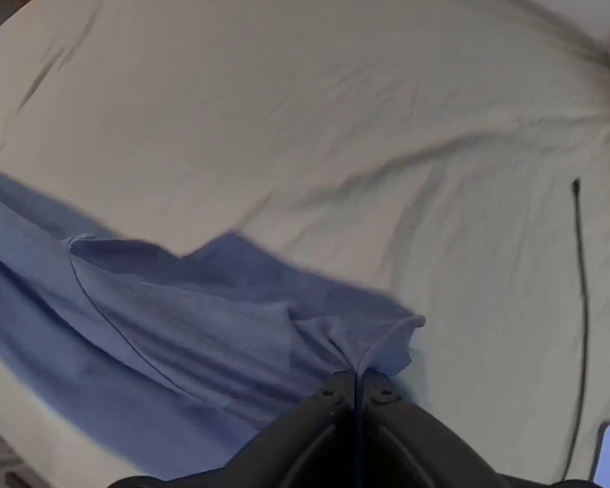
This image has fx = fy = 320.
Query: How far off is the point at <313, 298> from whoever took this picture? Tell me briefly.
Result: The depth is 24.8 cm.
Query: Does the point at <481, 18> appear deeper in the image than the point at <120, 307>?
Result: Yes.
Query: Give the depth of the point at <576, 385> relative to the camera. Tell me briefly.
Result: The point at <576, 385> sits about 21.2 cm away.
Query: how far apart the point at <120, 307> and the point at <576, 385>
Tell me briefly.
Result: 41.8 cm or so.
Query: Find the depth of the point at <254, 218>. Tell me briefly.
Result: Close to 28.0 cm.
